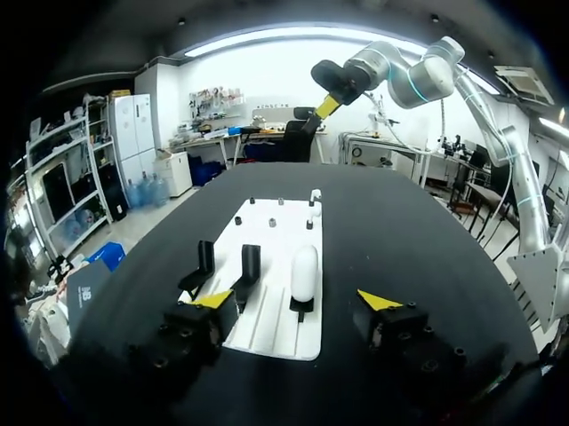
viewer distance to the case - 16 cm.
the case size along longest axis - 5 cm.
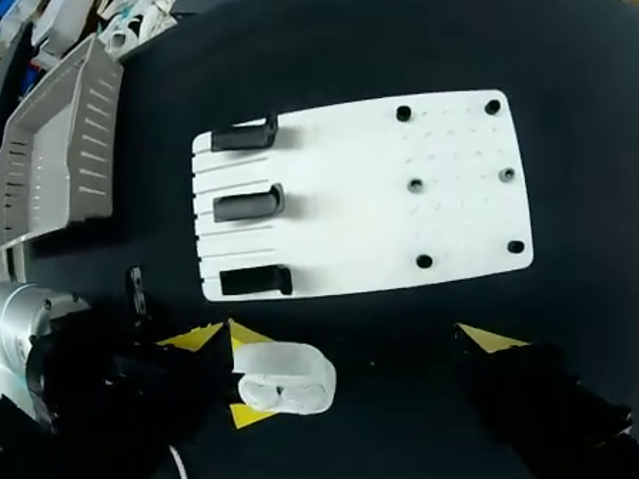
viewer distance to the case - 12 cm.
